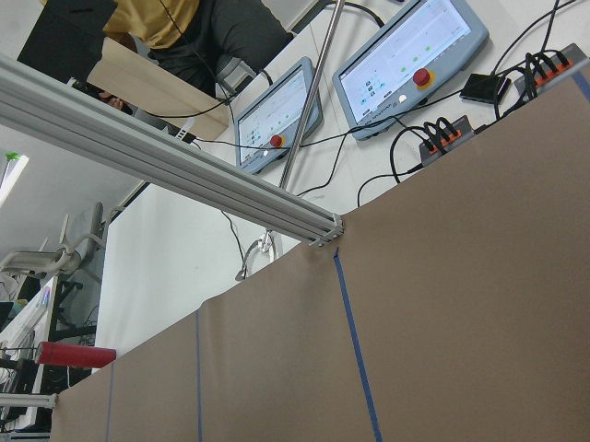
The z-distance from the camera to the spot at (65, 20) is 0.980 m.
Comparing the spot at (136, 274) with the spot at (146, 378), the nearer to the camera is the spot at (146, 378).
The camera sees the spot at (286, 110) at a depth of 1.064 m.
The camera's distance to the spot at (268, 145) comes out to 1.070 m.
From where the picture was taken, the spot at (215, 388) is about 0.817 m away.
